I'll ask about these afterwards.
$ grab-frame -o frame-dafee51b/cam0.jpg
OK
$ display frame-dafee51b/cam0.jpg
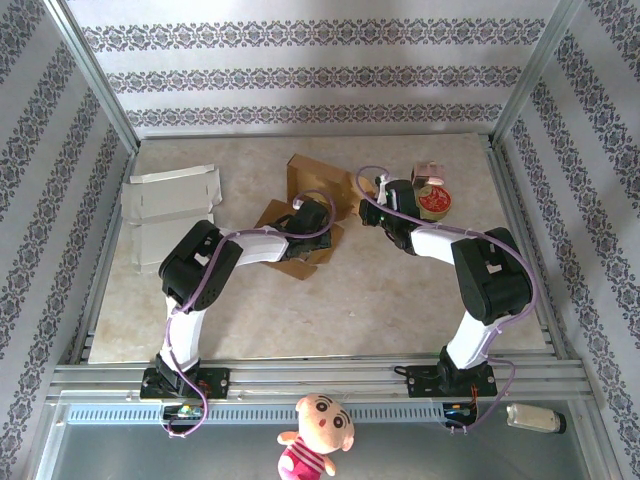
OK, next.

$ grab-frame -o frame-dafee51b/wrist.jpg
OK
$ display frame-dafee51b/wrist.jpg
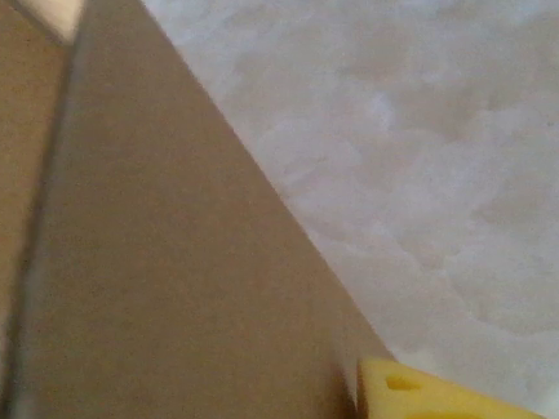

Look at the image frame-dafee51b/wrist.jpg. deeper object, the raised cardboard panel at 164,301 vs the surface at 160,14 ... the surface at 160,14
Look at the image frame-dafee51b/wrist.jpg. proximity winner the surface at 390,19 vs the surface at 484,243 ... the surface at 484,243
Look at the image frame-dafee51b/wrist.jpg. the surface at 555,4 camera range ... 18.4 centimetres
